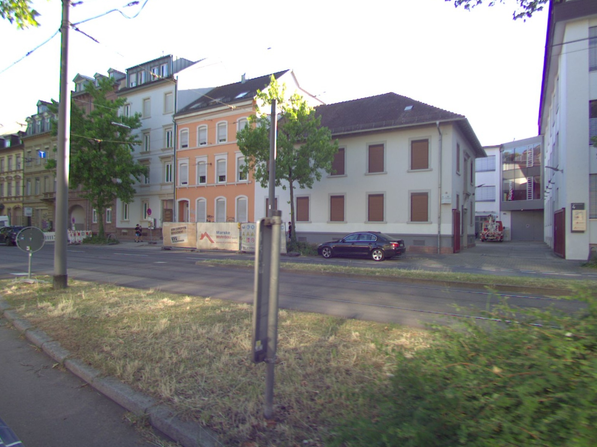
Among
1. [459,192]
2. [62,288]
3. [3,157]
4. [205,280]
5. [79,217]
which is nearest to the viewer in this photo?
[62,288]

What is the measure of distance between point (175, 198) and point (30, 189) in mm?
27849

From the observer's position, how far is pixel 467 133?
25.6 m

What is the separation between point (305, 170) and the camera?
22850mm

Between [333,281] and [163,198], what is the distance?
2844 cm

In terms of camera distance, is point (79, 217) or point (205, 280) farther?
point (79, 217)

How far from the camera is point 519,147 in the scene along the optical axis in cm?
4635

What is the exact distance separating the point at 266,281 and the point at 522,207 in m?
43.8

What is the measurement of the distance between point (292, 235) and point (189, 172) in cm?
1296

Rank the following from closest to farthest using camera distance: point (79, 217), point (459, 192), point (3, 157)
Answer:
point (459, 192)
point (79, 217)
point (3, 157)

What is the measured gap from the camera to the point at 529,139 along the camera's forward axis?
148 feet

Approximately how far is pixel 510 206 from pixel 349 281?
43.0 meters

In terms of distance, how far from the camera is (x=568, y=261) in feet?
66.7

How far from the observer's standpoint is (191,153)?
3454cm

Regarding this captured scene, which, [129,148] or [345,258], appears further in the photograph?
[129,148]

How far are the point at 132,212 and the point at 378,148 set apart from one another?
85.8ft

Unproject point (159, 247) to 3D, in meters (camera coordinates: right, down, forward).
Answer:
(-11.49, 1.95, 31.35)

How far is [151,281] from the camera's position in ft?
38.0

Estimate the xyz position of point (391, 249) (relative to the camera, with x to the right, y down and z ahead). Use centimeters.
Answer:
(468, 128, 1950)

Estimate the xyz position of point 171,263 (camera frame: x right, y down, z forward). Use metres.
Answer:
(-5.87, 1.79, 17.50)

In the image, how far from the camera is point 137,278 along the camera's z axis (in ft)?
39.2

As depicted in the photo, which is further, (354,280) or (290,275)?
(290,275)

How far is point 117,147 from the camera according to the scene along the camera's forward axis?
32786 mm
